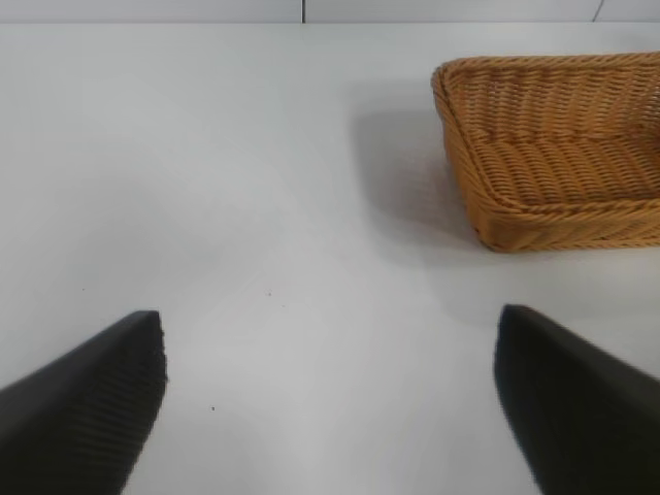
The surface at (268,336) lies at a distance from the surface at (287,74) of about 33.4cm.
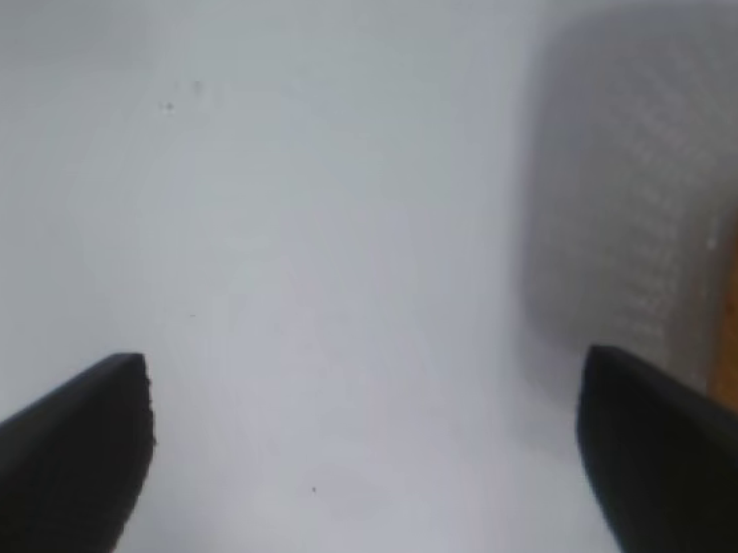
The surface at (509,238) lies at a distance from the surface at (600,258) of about 4.2cm.
